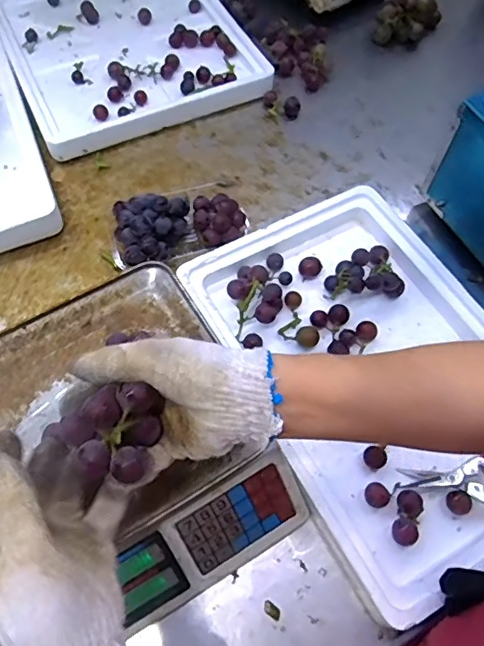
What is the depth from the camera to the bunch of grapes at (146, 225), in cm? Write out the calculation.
Opposite edges: (114, 230), (189, 230)
Real size parallel to the image plane: about 9.8 cm
Size in pixels = 189 - 114 = 75 px
Focal length: about 520 px
Depth = focal length * real size / size in pixels = 520 * 9.8 / 75 = 67.9 cm
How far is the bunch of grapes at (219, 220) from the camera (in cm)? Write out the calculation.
Opposite edges: (192, 220), (246, 220)
Real size parallel to the image plane: about 7.4 cm
Size in pixels = 246 - 192 = 54 px
Depth = focal length * real size / size in pixels = 520 * 7.4 / 54 = 71.3 cm
